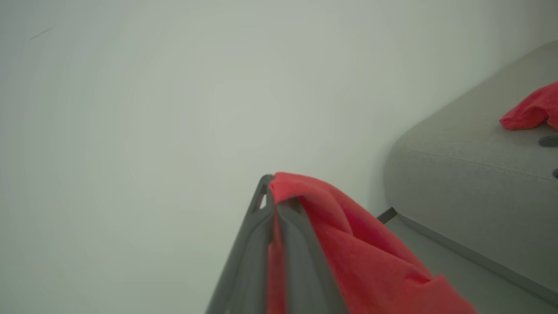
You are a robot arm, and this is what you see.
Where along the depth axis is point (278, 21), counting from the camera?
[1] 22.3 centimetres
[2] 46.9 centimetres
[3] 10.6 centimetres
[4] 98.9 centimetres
[2]
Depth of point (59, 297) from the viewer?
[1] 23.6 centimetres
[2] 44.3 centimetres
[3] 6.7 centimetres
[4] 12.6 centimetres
[2]
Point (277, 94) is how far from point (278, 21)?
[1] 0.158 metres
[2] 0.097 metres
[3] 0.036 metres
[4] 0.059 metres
[1]
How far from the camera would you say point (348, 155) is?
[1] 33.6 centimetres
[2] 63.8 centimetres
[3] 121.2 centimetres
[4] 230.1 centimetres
[2]
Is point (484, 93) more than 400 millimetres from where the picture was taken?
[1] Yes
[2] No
[1]
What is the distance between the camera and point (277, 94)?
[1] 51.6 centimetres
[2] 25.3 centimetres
[1]
